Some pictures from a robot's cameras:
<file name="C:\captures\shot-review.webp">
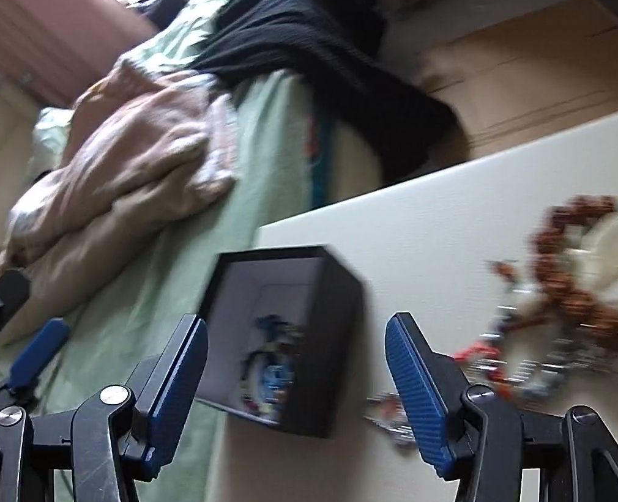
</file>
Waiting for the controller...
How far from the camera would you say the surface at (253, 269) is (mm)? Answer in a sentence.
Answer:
The camera's distance to the surface at (253, 269) comes out to 298 millimeters.
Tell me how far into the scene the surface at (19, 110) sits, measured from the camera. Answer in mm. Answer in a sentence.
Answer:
The camera sees the surface at (19, 110) at a depth of 1735 millimeters.
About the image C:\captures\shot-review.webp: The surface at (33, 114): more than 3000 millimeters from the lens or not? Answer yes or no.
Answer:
no
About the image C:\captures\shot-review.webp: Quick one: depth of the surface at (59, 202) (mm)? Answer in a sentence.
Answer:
The camera's distance to the surface at (59, 202) comes out to 558 millimeters.
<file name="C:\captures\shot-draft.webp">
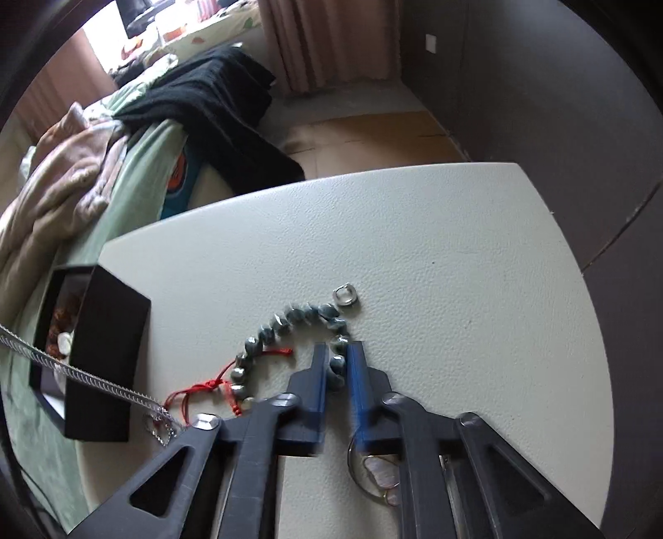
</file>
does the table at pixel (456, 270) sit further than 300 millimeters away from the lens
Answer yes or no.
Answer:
no
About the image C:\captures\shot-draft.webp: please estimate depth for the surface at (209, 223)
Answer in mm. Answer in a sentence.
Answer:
From the look of it, the surface at (209, 223) is 182 millimeters from the camera.
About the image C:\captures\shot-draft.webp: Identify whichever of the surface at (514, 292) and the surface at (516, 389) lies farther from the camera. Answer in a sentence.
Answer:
Between the surface at (514, 292) and the surface at (516, 389), the greater distance from the camera belongs to the surface at (514, 292).
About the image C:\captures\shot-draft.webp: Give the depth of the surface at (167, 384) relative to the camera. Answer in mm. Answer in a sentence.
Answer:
Seen from the camera, the surface at (167, 384) lies at a depth of 131 millimeters.
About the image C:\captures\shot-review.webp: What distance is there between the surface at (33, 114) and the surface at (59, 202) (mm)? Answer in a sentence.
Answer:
Taking depth into account, the surface at (33, 114) and the surface at (59, 202) are 1947 millimeters apart.
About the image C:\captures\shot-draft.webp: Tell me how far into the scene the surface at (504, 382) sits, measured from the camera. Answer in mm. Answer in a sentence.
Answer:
Along the camera's viewing axis, the surface at (504, 382) is 106 millimeters out.
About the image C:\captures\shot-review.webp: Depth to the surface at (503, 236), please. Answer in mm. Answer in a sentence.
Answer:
The surface at (503, 236) lies at roughly 223 millimeters from the camera.
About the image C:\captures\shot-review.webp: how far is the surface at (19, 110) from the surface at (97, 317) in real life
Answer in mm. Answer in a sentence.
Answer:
The actual distance between the surface at (97, 317) and the surface at (19, 110) is close to 2165 millimeters.
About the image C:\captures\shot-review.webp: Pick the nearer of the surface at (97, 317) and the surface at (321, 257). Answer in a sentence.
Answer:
Of the surface at (97, 317) and the surface at (321, 257), the shallower in depth is the surface at (321, 257).
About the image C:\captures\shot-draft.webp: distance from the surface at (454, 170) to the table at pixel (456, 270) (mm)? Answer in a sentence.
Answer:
The distance from the surface at (454, 170) to the table at pixel (456, 270) is 90 millimeters.
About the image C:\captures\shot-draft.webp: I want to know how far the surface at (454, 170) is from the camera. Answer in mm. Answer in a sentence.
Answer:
Relative to the camera, the surface at (454, 170) sits at a depth of 170 millimeters.
